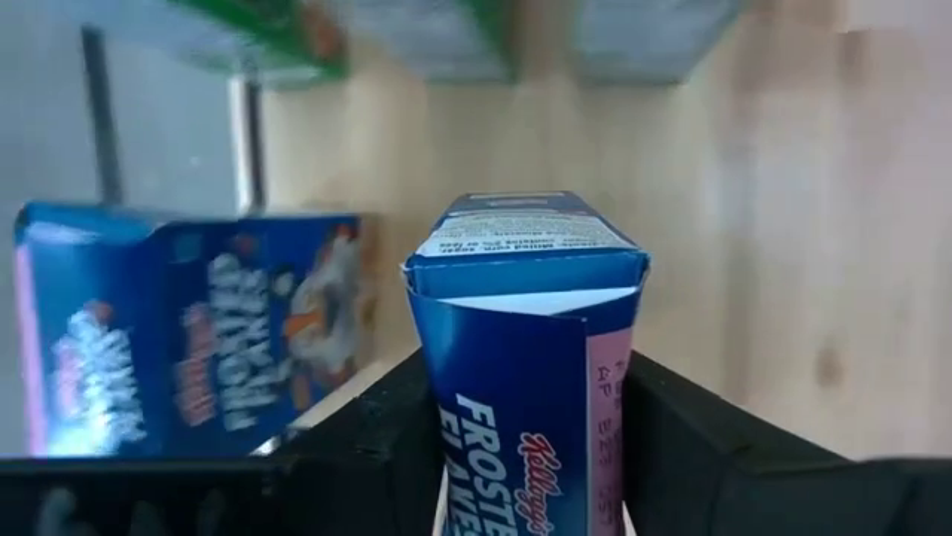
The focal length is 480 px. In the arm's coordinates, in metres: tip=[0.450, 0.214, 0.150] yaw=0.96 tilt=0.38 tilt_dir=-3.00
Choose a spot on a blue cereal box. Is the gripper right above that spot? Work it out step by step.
Blue cereal box: at (524, 273)
Spot straight below the gripper: (524, 356)
Error right in the image ≈ 0.007 m
Error up in the image ≈ 0.022 m
Image right, in the arm's axes = (cos(yaw), sin(yaw)) = (cos(0.96), sin(0.96)) = (0.574, 0.819)
Image up, in the arm's axes = (-sin(yaw), cos(yaw)) = (-0.819, 0.574)
Move = error right × image right + error up × image up = 0.007 × (0.574, 0.819) + 0.022 × (-0.819, 0.574) = (-0.014, 0.018) m
New position = tip + move = (0.450, 0.214) + (-0.014, 0.018) = (0.436, 0.232) m
Distance to move = √((-0.014)² + 0.018²) = 0.023 m
Lined up (within 0.02 m)? 0.023 ≥ 0.02, so no
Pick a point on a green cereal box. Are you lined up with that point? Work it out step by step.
Green cereal box: at (448, 36)
Spot straight below the gripper: (524, 356)
Error right in the image ≈ -0.030 m
Error up in the image ≈ 0.088 m
Image right, in the arm's axes = (cos(yaw), sin(yaw)) = (cos(0.96), sin(0.96)) = (0.574, 0.819)
Image up, in the arm's axes = (-sin(yaw), cos(yaw)) = (-0.819, 0.574)
Move = error right × image right + error up × image up = -0.030 × (0.574, 0.819) + 0.088 × (-0.819, 0.574) = (-0.089, 0.026) m
New position = tip + move = (0.450, 0.214) + (-0.089, 0.026) = (0.361, 0.240) m
Distance to move = √((-0.089)² + 0.026²) = 0.093 m
Lined up (within 0.02 m)? 0.093 ≥ 0.02, so no
